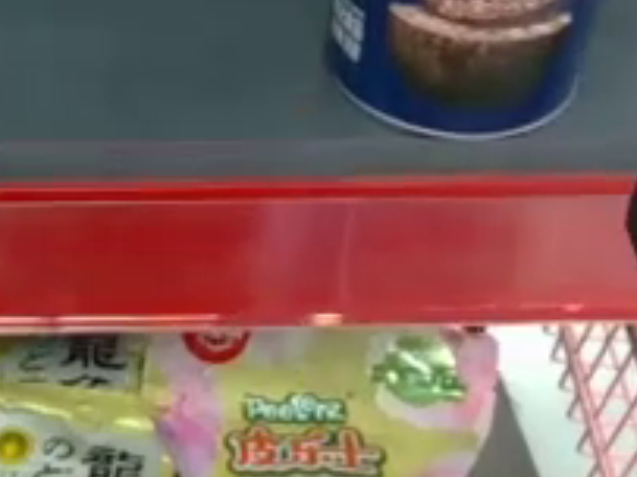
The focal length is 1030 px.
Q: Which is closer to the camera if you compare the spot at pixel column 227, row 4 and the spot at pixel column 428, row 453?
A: The spot at pixel column 227, row 4.
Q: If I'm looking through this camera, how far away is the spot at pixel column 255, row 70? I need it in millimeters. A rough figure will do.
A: 278mm.
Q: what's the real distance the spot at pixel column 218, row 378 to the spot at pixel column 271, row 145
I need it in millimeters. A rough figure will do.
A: 284mm.
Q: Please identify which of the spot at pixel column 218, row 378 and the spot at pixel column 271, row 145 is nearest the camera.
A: The spot at pixel column 271, row 145.
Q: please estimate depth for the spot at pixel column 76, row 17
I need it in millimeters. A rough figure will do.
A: 292mm.
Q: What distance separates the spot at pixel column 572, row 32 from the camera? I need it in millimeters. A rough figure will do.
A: 253mm.
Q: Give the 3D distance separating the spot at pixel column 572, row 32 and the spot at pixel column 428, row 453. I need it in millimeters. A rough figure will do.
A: 313mm.
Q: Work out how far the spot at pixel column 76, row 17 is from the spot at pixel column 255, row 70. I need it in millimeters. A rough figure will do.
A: 57mm.
